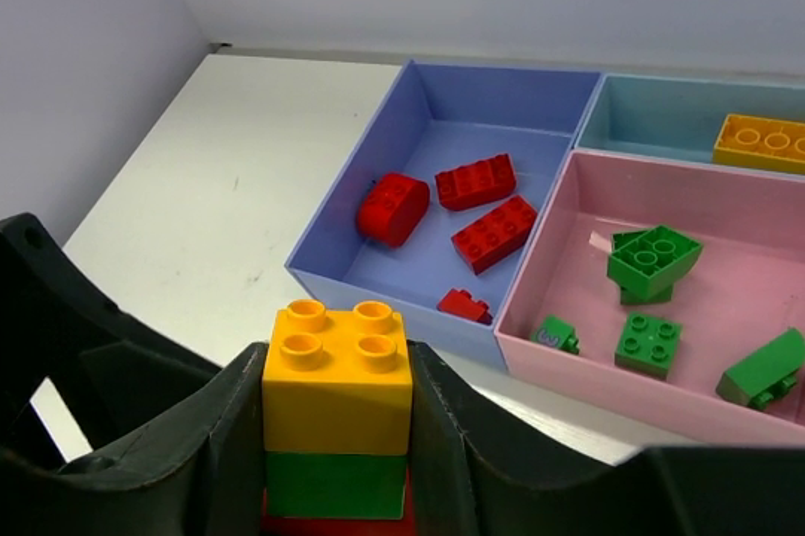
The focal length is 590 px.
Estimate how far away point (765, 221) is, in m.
0.367
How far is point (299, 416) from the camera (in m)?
0.121
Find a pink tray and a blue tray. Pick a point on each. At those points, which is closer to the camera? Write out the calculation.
Pink tray: at (749, 289), depth ≈ 37.7 cm
Blue tray: at (445, 115), depth ≈ 55.2 cm
Compare the depths: 37.7 < 55.2
Closer: pink tray
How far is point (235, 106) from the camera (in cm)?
70.8
